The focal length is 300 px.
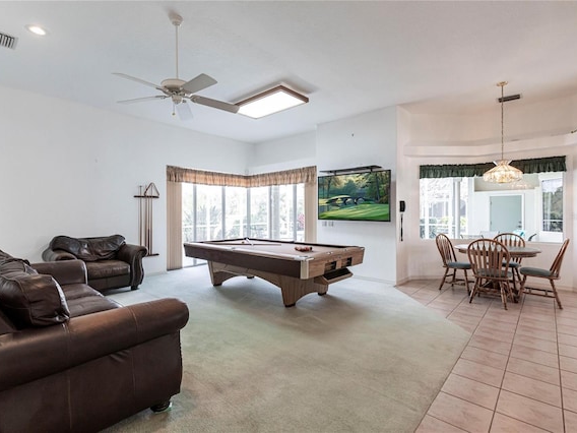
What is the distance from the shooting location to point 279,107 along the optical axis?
4904 millimetres

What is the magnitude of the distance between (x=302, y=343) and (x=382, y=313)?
4.53 ft

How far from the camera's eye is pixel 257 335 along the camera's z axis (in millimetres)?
3198

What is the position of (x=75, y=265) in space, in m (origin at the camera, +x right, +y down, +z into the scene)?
(-2.52, 0.58, 3.54)

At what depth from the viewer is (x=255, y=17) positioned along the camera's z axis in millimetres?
2925

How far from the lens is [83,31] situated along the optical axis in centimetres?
309

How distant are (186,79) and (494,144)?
531 centimetres

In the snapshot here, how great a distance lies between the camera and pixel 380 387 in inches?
90.0

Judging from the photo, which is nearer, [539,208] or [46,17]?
[46,17]

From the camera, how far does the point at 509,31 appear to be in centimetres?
319

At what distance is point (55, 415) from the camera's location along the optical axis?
5.05 feet

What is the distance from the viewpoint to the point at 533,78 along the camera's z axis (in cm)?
438

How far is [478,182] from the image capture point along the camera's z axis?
20.0 feet

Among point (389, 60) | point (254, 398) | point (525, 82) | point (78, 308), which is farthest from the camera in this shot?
point (525, 82)

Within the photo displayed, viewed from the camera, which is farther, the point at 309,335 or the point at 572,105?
the point at 572,105

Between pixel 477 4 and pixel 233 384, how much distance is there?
3.85m

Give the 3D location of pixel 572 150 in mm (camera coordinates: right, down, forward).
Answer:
(4551, -1052, 4990)

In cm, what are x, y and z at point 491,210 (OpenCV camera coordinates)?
(391, -11, 598)

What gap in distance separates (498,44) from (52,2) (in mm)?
4507

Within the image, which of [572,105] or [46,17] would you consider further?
[572,105]

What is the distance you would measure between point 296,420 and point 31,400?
4.73ft

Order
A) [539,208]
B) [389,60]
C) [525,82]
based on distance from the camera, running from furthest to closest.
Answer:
[539,208]
[525,82]
[389,60]

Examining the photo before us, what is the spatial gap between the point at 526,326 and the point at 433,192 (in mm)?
3146
